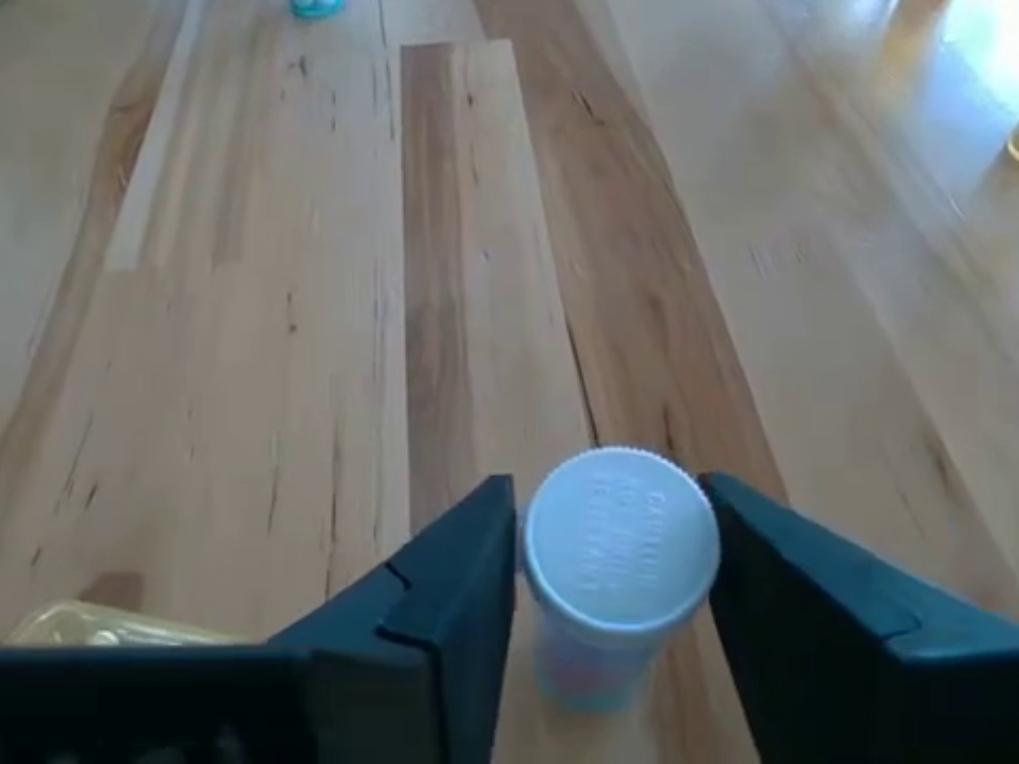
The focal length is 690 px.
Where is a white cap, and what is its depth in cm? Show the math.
Position in the image: (620, 527)
Edges: (525, 543), (718, 543)
Span in pixels = 718 - 525 = 193 px
Actual span: about 2.5 cm
Depth = focal length * actual span / span in pixels = 690 * 2.5 / 193 = 8.9 cm
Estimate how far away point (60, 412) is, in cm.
17.0
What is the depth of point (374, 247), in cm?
20.6
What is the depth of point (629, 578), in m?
0.09
